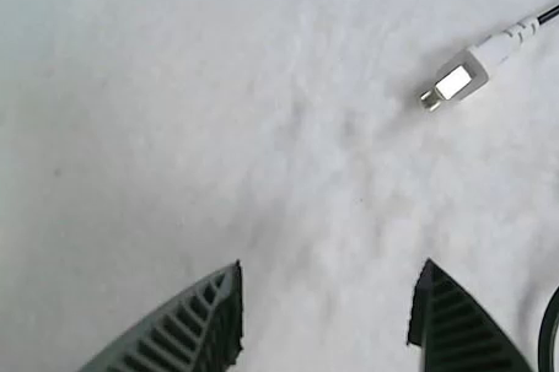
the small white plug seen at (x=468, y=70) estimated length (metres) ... 0.046
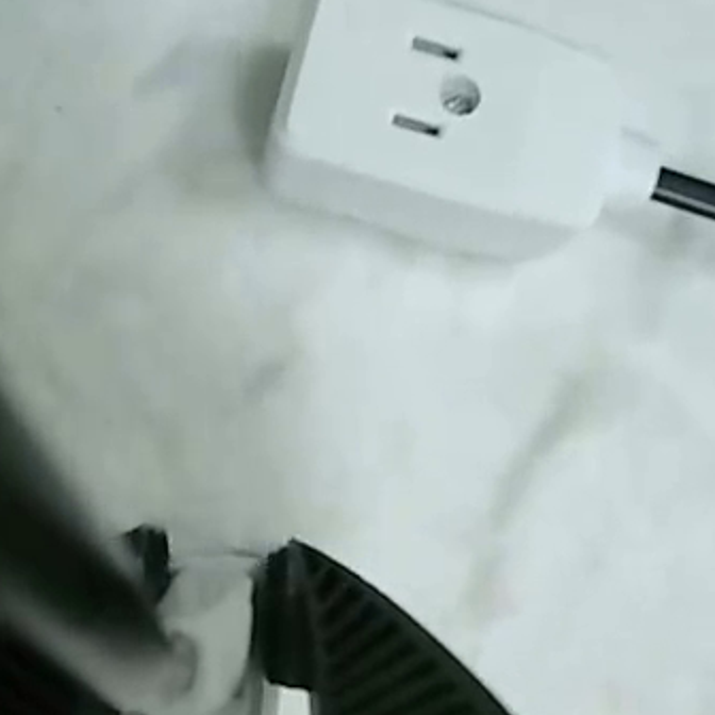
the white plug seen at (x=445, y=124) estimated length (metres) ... 0.060
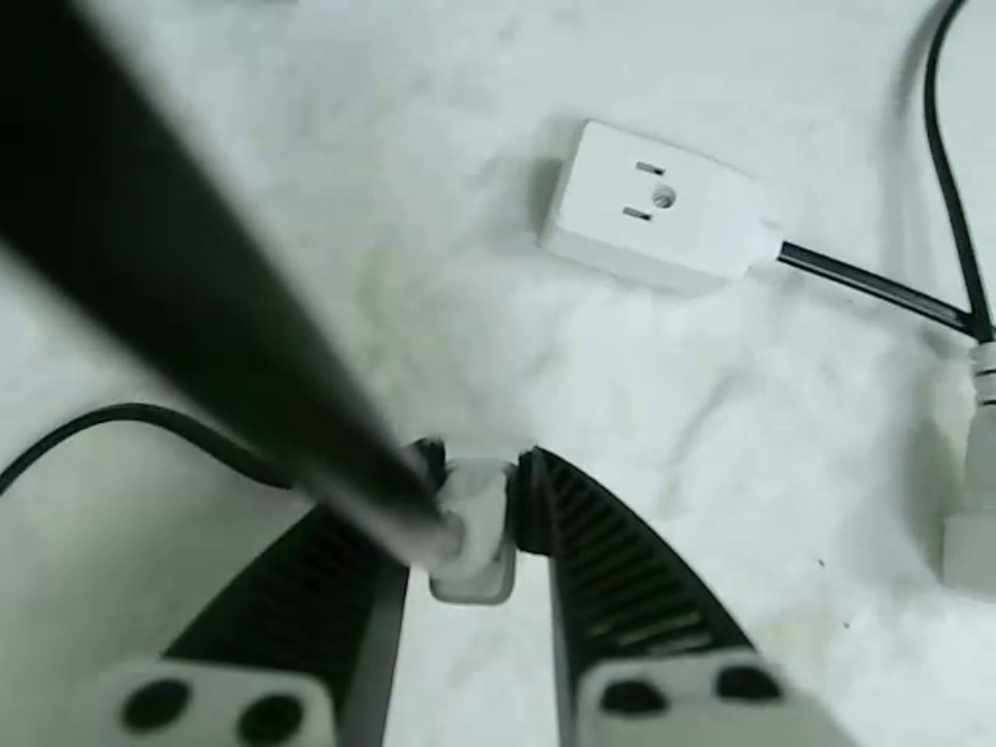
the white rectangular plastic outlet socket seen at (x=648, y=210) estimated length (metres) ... 0.060
